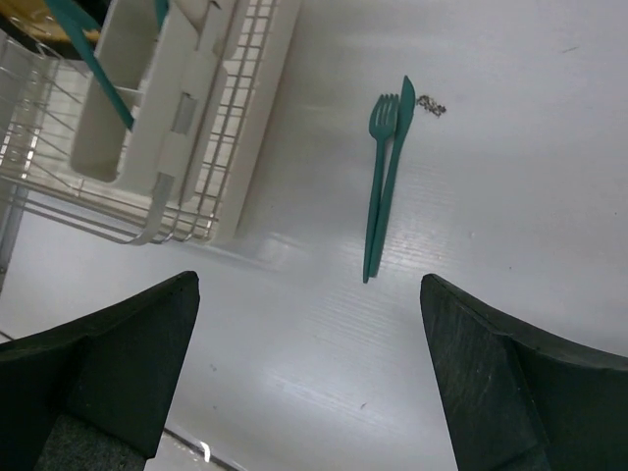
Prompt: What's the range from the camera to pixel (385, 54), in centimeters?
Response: ~37.0 cm

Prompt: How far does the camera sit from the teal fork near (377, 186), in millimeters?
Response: ~354 mm

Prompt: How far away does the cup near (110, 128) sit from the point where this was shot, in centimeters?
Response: ~26.3 cm

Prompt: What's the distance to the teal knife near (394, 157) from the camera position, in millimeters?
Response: ~352 mm

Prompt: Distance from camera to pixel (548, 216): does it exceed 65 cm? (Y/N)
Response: N

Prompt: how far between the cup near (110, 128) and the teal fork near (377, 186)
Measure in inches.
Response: ~8.6 in

